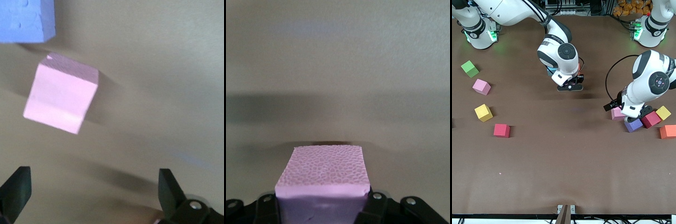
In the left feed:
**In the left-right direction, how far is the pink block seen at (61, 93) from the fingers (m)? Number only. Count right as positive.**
-0.037

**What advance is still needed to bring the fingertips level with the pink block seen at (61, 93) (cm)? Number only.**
5.8

